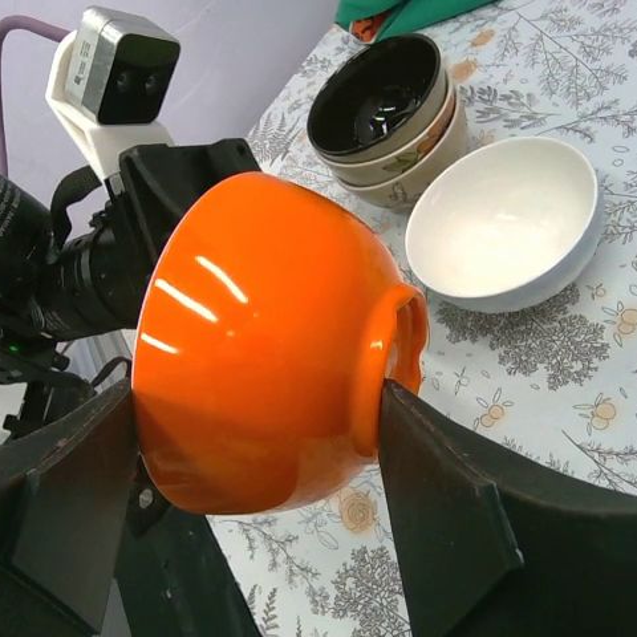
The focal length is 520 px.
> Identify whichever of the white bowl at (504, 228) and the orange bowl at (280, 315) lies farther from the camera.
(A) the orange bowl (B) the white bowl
B
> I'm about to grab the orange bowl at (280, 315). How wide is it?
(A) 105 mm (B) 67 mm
B
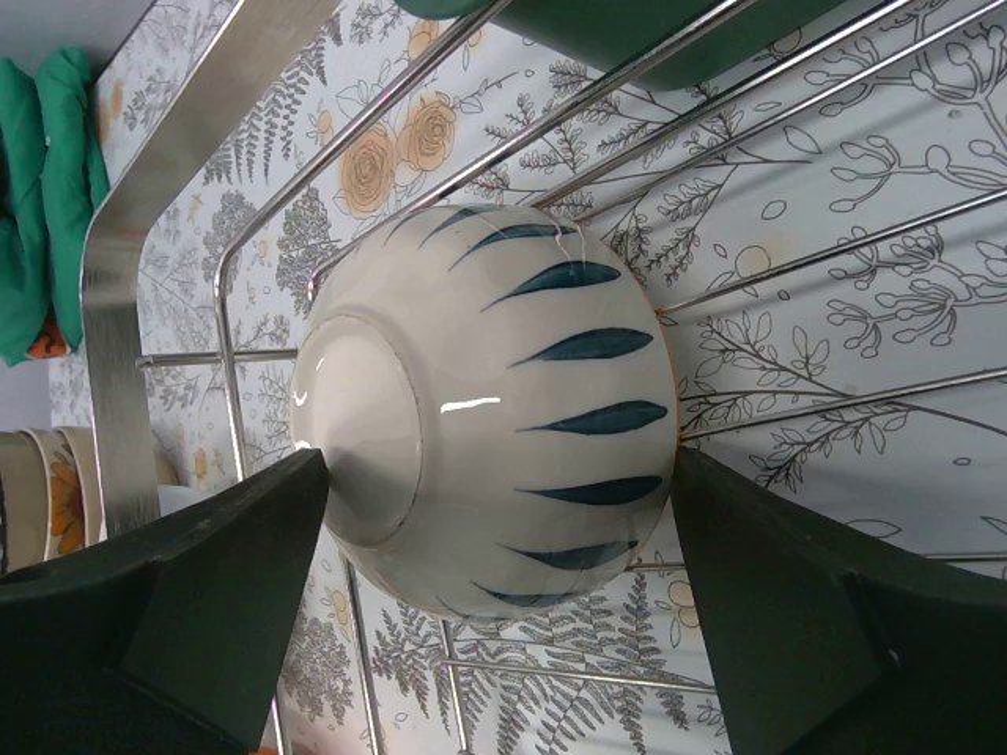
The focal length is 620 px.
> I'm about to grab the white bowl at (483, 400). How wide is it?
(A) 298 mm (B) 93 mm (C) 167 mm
B
